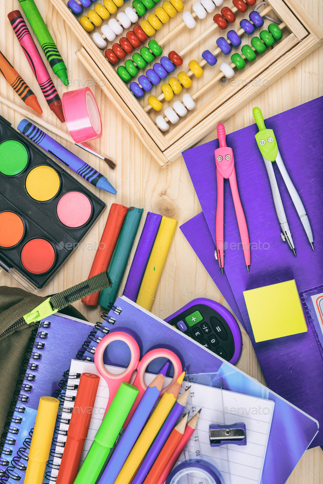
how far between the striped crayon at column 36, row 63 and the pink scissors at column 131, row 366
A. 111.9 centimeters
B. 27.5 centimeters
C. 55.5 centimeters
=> B
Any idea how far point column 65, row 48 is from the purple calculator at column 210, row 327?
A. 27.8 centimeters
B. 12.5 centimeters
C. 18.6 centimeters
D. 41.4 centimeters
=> A
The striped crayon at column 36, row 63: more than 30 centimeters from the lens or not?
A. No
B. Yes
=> B
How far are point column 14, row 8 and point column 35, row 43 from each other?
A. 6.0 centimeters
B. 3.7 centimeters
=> B
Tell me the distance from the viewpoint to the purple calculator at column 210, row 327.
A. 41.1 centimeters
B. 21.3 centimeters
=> A
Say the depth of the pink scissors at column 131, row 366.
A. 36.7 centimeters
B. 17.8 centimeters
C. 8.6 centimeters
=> A
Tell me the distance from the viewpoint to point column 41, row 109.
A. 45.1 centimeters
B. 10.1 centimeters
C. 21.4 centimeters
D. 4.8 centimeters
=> A
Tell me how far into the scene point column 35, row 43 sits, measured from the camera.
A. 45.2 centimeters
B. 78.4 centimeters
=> A
